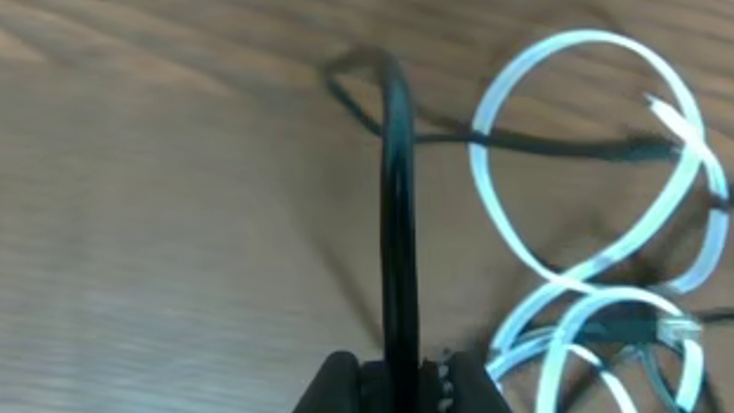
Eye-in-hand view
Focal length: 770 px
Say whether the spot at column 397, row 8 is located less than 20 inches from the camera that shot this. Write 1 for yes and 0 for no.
1
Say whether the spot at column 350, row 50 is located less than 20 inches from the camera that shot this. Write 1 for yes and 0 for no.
1
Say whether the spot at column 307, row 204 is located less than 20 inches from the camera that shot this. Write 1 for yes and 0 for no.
1
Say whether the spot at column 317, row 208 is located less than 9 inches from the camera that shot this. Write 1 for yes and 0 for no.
0
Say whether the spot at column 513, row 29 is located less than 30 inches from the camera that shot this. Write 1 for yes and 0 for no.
1
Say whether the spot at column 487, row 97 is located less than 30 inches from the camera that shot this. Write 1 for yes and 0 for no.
1
